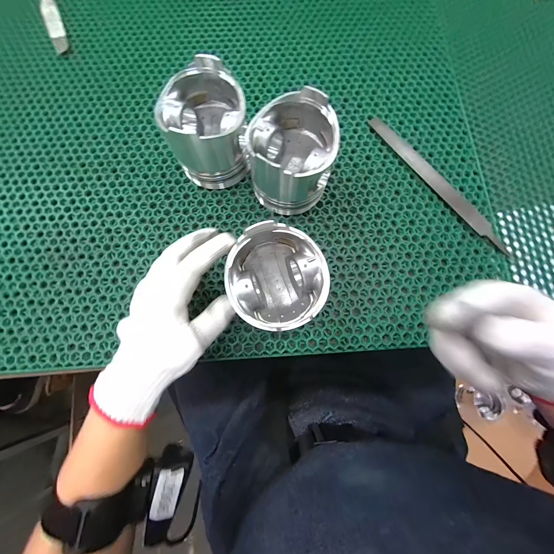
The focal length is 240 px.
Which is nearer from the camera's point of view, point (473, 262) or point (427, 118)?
point (473, 262)

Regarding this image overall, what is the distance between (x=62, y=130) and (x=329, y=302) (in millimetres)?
418

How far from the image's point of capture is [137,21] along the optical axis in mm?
356

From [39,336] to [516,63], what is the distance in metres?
0.733

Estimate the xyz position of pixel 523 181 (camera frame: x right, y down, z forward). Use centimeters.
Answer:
(32.2, -12.5, 30.9)

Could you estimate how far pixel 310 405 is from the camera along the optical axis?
331 millimetres

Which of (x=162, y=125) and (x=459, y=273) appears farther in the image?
(x=459, y=273)

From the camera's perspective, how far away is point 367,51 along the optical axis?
0.345 meters

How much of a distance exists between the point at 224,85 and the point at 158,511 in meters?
0.414

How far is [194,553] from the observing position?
13.83 inches

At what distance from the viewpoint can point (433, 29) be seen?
1.165 ft

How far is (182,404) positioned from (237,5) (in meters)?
0.655

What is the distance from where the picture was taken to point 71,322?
10.66 inches

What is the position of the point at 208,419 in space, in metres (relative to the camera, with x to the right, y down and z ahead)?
(-0.117, 0.242, 0.402)

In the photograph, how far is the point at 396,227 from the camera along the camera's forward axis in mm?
291

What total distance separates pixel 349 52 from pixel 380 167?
0.623 ft

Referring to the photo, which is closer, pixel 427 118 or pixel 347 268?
pixel 347 268

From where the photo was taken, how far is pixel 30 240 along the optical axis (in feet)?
0.948

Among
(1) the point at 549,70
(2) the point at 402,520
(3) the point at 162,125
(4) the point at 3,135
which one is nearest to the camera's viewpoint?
(2) the point at 402,520

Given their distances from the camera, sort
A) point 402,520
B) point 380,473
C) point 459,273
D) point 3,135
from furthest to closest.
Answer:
point 3,135 → point 459,273 → point 380,473 → point 402,520

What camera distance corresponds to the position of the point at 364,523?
0.160 meters

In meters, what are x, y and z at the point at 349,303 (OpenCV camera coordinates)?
(0.085, 0.030, 0.276)

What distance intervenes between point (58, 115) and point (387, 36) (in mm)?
482
